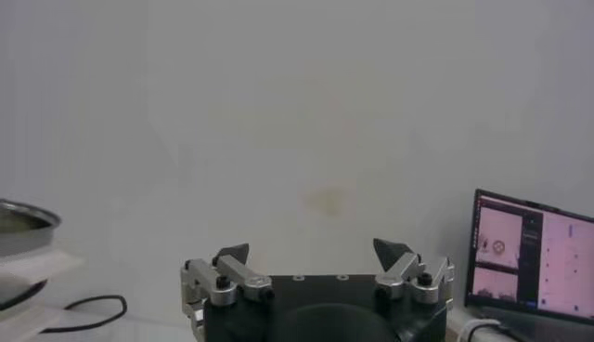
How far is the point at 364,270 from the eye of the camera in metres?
0.716

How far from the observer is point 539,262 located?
0.691m

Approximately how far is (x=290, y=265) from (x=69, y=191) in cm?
48.1

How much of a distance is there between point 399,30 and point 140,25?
59.9 centimetres

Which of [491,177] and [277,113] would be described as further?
[491,177]

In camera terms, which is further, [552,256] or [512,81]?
[512,81]

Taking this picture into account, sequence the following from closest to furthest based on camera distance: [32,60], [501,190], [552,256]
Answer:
[32,60] → [552,256] → [501,190]

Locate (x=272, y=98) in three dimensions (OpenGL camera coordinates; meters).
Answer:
(-0.063, 0.170, -0.693)

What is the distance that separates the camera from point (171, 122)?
655mm

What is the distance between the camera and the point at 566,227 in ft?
2.356

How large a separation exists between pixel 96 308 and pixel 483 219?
82.3 centimetres

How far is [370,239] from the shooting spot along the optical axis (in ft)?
2.363

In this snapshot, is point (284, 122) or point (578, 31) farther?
point (578, 31)

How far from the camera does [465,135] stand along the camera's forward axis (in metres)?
0.774

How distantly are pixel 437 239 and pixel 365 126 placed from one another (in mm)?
326

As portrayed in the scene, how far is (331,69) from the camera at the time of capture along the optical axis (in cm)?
72.1

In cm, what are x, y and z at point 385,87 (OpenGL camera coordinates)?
(20.6, 20.9, -74.2)

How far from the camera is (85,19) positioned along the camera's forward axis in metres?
0.651

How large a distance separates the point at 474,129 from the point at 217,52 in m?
0.655

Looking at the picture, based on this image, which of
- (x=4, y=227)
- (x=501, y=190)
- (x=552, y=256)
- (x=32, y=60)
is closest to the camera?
(x=4, y=227)

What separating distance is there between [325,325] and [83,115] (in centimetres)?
70.8

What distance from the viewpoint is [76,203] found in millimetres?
617

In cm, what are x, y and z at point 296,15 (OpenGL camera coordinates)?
(-0.9, 36.9, -71.1)
